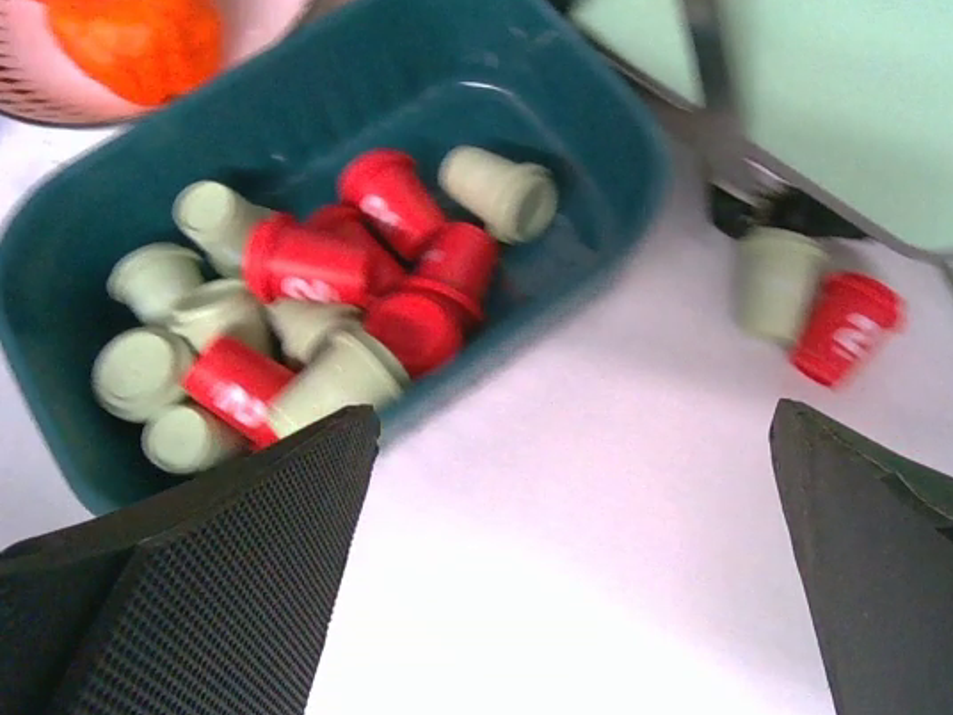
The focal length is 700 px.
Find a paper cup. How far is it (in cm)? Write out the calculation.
Location: (148, 281)
Endpoints: (128, 305), (183, 247)
Apparent size = sqrt((183 - 128)^2 + (305 - 247)^2) = 80 px
True size: about 3.3 cm
Distance from the camera = focal length * true size / apparent size = 700 * 3.3 / 80 = 28.9 cm
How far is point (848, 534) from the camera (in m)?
0.107
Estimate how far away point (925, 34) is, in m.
0.226
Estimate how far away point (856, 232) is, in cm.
31.3
